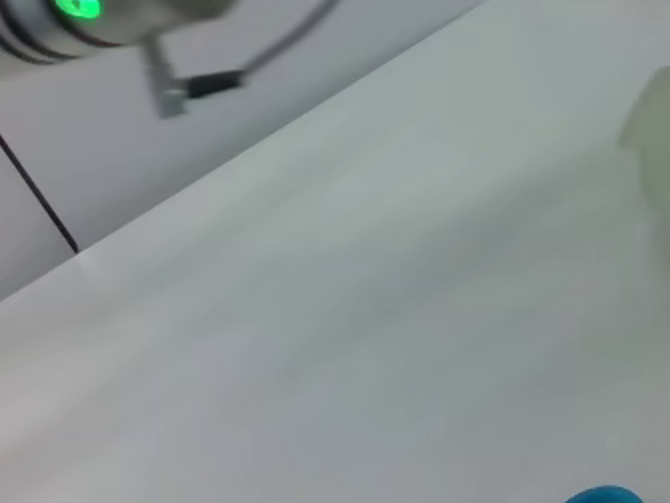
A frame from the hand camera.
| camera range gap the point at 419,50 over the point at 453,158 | 21 centimetres. |
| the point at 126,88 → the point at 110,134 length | 3 centimetres. |
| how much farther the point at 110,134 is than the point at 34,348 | 12 centimetres. |
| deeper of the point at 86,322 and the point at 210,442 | The point at 86,322. |
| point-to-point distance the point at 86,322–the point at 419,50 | 33 centimetres. |
